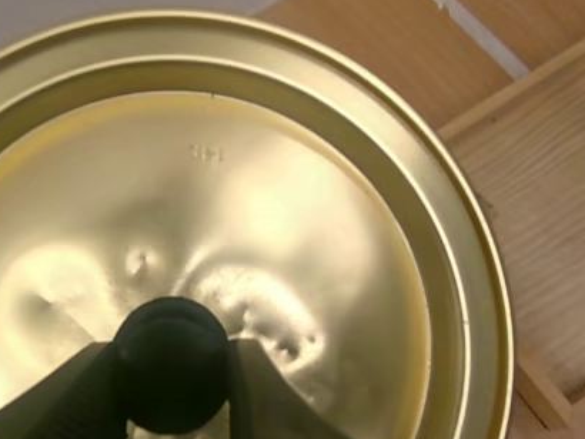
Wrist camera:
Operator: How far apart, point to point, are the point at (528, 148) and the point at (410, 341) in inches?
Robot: 8.8 inches
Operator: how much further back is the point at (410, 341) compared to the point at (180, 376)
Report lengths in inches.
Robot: 1.5 inches
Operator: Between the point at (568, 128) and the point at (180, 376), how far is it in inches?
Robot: 11.9 inches
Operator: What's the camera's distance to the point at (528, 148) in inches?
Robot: 13.2 inches
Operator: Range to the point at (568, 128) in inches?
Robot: 13.4 inches
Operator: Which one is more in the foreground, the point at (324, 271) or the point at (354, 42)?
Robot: the point at (324, 271)
